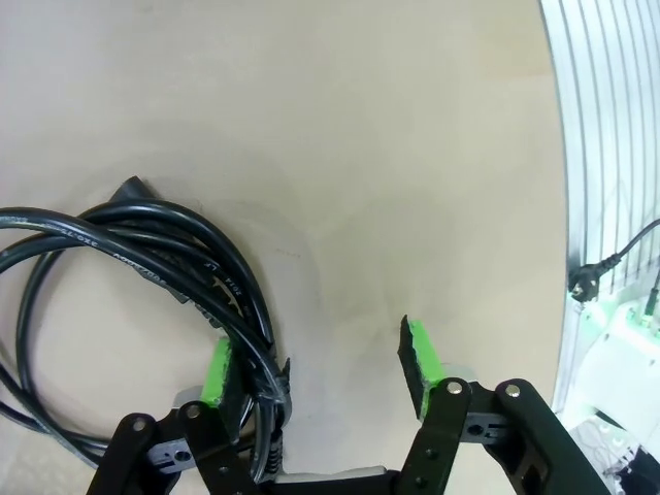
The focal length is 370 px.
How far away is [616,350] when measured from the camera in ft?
1.184

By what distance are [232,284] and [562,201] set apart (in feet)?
0.502

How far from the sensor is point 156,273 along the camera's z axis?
0.107 metres

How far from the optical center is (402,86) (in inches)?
4.99

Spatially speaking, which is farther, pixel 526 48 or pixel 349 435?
pixel 349 435

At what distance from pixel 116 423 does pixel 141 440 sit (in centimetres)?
9.7

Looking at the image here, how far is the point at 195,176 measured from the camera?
0.125 metres

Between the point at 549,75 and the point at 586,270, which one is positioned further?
the point at 586,270

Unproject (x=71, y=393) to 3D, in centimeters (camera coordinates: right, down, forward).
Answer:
(-13.0, 7.0, 14.5)

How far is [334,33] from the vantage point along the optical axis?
116mm

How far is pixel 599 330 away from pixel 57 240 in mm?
534

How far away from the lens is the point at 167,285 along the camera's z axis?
0.366 feet

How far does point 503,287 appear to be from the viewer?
0.166 metres

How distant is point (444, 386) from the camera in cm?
10.5

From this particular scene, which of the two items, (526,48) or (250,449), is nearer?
(526,48)

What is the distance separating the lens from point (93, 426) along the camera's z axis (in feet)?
0.505

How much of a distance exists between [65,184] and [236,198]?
0.228ft

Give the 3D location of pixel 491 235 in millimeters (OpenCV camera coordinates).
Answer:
(70, -8, 155)

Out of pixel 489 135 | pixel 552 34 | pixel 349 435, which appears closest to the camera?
pixel 489 135

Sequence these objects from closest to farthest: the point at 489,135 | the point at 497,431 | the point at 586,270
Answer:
1. the point at 497,431
2. the point at 489,135
3. the point at 586,270

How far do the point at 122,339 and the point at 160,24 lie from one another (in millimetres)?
127

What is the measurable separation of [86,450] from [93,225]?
0.445 feet

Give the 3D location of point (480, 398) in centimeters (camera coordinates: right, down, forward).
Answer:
(4.5, 4.4, 10.2)
